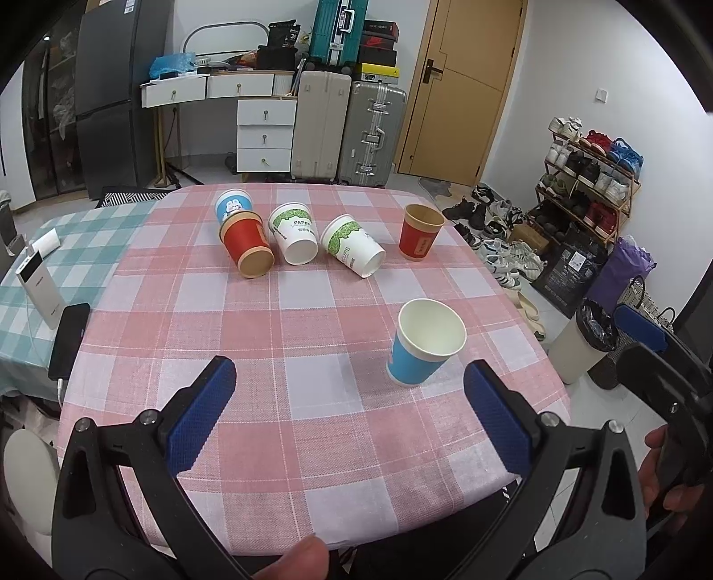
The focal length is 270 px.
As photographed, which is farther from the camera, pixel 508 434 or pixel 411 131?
pixel 411 131

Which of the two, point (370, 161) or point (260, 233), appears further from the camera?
point (370, 161)

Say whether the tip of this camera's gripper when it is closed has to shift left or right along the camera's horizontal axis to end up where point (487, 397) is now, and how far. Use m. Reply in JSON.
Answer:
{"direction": "right", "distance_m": 0.053}

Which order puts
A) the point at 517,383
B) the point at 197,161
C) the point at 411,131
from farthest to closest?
the point at 411,131
the point at 197,161
the point at 517,383

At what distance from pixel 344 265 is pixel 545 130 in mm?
2389

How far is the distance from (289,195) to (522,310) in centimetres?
108.1

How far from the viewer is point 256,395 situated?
25.9 cm

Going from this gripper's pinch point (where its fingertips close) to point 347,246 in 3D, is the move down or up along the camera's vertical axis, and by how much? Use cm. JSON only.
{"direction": "up", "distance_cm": 8.4}

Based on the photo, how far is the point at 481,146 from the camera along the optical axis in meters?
2.245

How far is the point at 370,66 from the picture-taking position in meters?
1.336

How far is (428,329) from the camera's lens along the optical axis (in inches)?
11.48

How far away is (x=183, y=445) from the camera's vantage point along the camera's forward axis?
0.063 m

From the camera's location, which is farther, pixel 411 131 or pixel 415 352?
pixel 411 131

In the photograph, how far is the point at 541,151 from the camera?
5.628ft

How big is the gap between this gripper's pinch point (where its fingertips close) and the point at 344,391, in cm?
17.5

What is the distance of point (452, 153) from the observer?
226.1 cm

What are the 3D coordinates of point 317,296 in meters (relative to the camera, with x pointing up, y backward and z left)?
(-0.023, -0.383, 0.046)

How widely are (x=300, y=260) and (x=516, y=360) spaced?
372 mm

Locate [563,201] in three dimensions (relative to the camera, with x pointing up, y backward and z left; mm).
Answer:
(515, -1339, -1404)

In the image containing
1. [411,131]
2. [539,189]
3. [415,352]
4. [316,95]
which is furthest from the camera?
[411,131]

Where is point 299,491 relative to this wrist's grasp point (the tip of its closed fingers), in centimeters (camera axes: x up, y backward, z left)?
(-15.8, -6.2, 4.5)

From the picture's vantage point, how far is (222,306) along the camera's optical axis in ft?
1.108

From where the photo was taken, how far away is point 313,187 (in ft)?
2.173

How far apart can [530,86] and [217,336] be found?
2.924m

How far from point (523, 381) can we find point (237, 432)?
0.376 m

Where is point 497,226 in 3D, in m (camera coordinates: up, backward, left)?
(0.374, -1.676, -1.019)

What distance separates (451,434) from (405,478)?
76 millimetres
